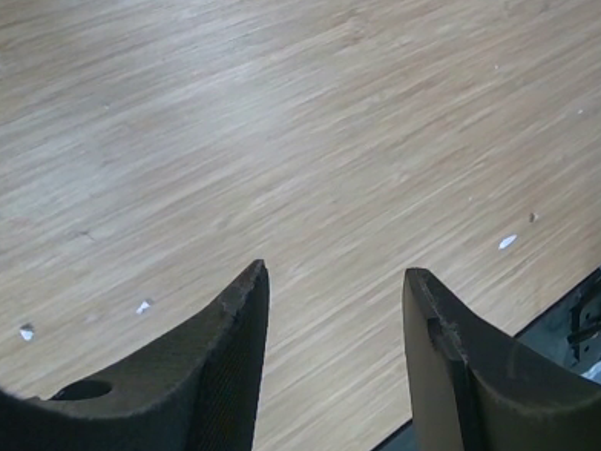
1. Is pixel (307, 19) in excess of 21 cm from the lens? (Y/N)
Y
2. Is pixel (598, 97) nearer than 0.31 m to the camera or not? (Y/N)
N
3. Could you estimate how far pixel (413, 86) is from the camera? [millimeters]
311 mm
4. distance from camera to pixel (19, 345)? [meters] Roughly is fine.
0.25 m
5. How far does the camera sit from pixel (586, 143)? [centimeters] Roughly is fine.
42 cm
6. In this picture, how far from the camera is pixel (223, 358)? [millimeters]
90 mm
